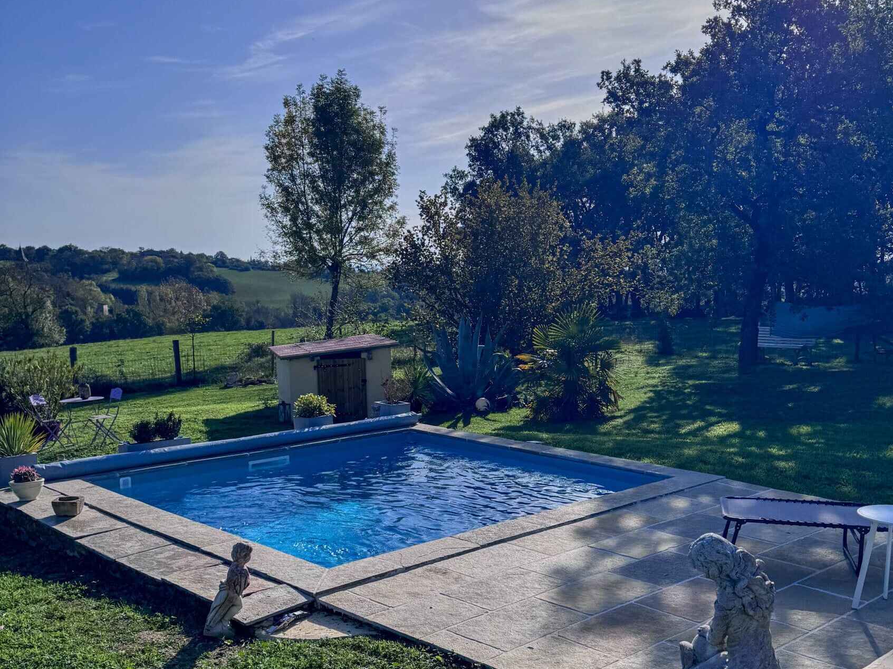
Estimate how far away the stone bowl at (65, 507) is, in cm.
897.7
